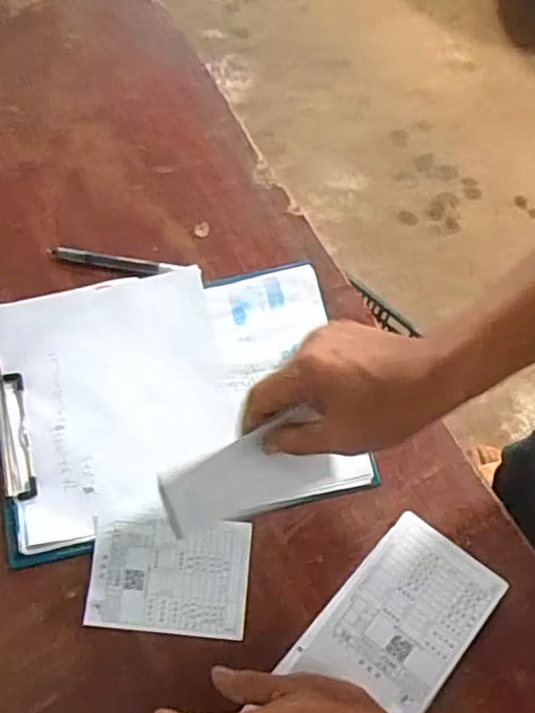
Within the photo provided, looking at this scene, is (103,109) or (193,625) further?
(103,109)

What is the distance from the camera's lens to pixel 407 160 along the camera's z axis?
5.269 ft

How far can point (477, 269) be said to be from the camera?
143.7cm

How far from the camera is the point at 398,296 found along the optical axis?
1.42 m

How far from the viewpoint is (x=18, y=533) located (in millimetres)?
508

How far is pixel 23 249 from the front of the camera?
62.8cm

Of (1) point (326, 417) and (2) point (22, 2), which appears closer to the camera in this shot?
(1) point (326, 417)

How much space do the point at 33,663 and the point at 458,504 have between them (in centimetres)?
36.7

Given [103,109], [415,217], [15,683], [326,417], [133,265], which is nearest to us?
[326,417]

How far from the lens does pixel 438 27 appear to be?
1768 mm

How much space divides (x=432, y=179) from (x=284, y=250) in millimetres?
1052

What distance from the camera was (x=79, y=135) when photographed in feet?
2.29

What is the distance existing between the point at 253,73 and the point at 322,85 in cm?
17.3

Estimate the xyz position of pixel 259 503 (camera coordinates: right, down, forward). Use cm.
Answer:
(-0.6, 11.2, 47.8)

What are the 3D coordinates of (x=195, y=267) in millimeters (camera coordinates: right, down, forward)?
(-69, -81, 620)

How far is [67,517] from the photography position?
0.51 meters

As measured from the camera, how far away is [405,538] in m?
0.52

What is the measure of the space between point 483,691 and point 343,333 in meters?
0.29

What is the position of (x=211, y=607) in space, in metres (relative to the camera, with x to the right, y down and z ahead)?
(-0.045, 0.202, 0.495)

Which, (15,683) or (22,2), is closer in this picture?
(15,683)

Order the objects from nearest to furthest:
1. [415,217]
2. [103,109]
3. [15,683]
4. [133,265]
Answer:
[15,683], [133,265], [103,109], [415,217]

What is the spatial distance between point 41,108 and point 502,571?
640 mm

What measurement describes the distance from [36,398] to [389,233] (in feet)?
3.63
